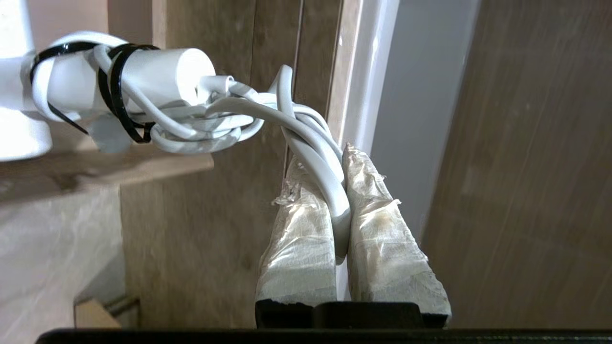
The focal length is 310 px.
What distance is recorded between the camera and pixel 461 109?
1.10 meters

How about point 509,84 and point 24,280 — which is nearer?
point 24,280

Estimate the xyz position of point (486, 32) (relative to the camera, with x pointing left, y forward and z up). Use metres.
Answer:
(-0.593, 1.022, 0.472)

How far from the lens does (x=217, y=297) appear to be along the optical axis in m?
0.65

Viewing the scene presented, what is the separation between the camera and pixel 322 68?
412 millimetres

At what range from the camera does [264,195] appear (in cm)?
51.6

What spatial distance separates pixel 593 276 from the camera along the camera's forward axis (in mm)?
962

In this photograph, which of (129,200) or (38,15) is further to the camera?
(129,200)

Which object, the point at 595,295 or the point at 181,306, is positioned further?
the point at 595,295

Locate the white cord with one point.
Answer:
[315, 157]

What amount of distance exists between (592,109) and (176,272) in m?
1.23

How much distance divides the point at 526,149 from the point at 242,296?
0.99m

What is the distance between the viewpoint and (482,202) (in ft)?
3.63

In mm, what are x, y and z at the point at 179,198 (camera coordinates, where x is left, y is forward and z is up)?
(276, 662, -54)

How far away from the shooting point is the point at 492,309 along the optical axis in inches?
45.23

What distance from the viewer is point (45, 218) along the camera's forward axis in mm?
694

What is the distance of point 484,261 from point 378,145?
2.853 ft

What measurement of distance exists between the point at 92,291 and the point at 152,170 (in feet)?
2.18
